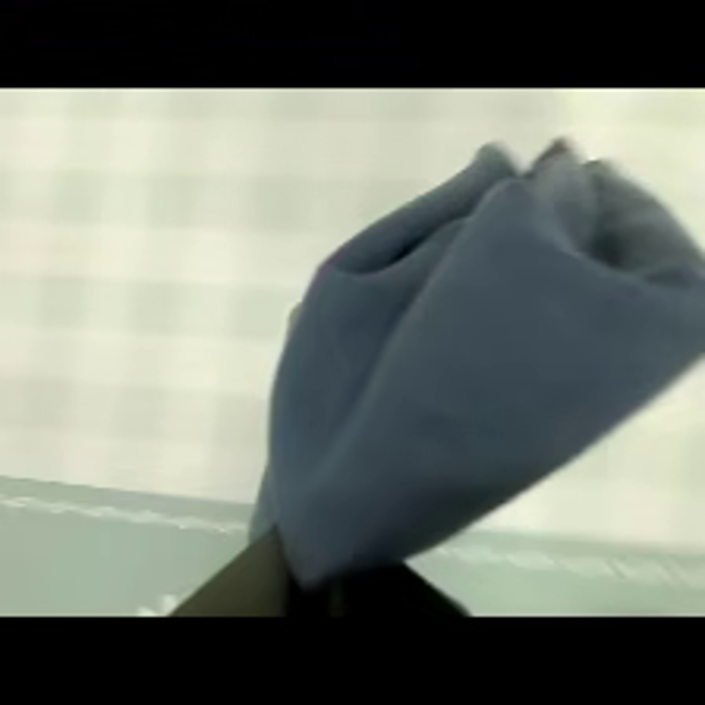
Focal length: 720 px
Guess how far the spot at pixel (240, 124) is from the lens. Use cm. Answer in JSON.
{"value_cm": 52.3}
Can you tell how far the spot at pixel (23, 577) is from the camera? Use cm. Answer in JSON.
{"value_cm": 58.0}
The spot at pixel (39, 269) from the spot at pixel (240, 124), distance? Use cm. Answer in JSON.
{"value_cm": 19.4}
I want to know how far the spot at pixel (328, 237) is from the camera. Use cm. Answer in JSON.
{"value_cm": 51.0}
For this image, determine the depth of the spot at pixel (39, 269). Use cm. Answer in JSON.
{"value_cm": 56.6}
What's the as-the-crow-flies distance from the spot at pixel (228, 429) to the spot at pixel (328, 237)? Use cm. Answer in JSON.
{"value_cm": 15.8}
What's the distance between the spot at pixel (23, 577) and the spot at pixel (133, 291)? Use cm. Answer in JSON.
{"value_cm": 24.7}
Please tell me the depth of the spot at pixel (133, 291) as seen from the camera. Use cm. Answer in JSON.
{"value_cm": 54.7}
